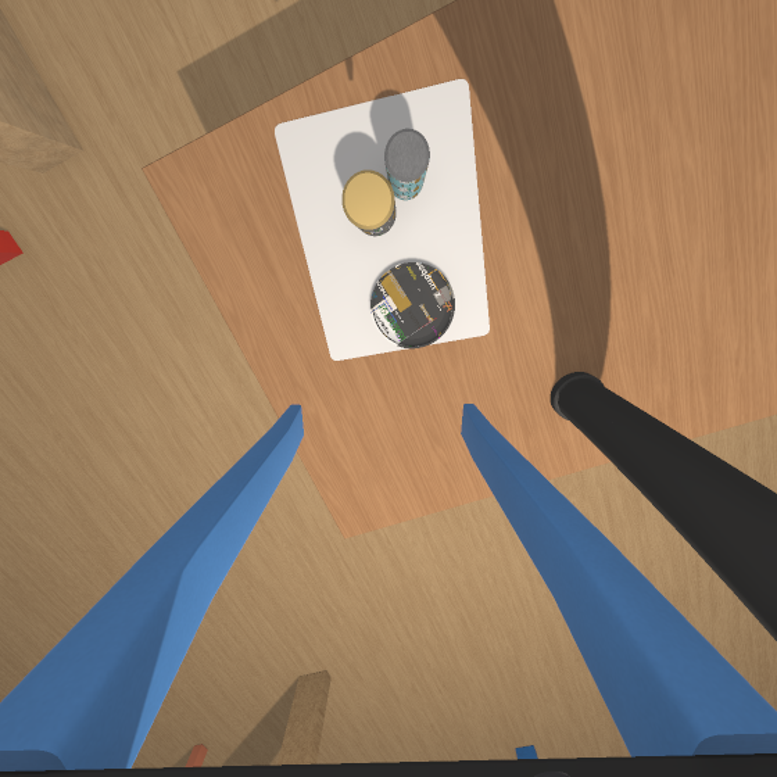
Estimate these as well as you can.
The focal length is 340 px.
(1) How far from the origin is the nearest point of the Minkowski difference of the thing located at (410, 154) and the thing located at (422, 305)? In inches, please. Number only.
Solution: 3.5
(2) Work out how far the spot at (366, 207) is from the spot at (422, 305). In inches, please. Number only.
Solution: 7.7
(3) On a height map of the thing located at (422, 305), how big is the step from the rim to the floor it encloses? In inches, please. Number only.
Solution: 0.3
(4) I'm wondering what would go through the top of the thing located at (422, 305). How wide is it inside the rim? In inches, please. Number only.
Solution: 5.3
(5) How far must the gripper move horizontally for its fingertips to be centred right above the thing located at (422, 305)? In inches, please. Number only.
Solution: 1.0
